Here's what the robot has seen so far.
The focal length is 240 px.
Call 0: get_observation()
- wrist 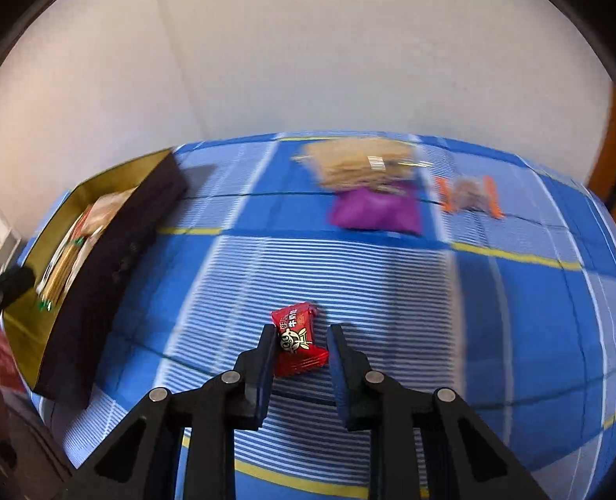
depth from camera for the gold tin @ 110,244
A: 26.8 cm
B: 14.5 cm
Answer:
B: 14.5 cm
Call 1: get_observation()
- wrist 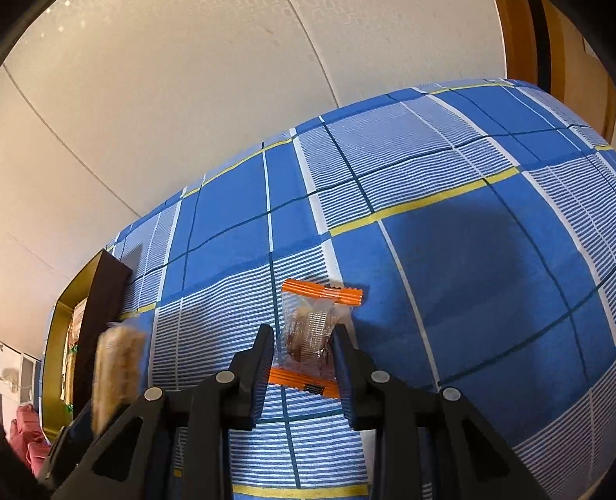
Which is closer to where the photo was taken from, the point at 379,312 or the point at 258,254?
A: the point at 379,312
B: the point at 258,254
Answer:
A: the point at 379,312
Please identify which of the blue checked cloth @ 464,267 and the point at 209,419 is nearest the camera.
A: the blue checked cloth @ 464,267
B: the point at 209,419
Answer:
B: the point at 209,419
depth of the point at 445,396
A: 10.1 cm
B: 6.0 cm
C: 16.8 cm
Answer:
B: 6.0 cm
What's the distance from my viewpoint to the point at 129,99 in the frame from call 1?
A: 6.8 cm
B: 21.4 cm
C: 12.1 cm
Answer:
B: 21.4 cm
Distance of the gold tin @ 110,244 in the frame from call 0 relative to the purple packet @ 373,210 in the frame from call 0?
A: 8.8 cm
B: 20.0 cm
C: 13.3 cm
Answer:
B: 20.0 cm
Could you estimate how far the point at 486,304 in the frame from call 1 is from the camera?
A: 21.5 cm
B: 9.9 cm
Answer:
B: 9.9 cm
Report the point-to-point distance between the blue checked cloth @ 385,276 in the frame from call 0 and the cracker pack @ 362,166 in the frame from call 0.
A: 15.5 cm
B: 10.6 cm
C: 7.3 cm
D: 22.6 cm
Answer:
C: 7.3 cm
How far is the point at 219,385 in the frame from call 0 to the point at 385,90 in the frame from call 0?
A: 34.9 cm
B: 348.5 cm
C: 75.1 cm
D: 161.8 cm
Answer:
A: 34.9 cm
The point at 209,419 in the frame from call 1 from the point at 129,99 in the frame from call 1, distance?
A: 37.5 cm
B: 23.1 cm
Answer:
A: 37.5 cm
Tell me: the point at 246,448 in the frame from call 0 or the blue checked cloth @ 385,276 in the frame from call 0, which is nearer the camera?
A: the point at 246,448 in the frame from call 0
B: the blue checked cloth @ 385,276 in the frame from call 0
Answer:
A: the point at 246,448 in the frame from call 0
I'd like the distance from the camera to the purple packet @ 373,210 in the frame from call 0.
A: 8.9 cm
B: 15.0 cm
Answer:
B: 15.0 cm
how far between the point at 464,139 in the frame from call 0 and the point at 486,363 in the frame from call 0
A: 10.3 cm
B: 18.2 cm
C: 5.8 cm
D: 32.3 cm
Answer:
D: 32.3 cm
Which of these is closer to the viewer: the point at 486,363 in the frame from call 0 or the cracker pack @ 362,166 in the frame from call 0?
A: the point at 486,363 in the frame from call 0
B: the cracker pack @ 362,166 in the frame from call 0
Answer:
A: the point at 486,363 in the frame from call 0
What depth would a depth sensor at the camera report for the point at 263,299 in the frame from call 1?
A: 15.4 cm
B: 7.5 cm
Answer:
A: 15.4 cm
